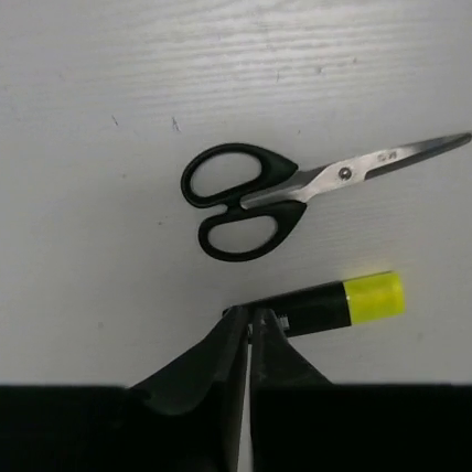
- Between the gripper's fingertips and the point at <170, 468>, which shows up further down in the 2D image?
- The point at <170, 468>.
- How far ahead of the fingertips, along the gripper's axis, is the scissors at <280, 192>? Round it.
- ~10cm.
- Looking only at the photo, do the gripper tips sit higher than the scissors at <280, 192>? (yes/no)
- No.
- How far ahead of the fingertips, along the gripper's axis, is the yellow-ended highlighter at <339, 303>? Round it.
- ~6cm.
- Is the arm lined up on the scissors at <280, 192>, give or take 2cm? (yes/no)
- No.
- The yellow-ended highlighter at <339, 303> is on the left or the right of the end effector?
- Right.
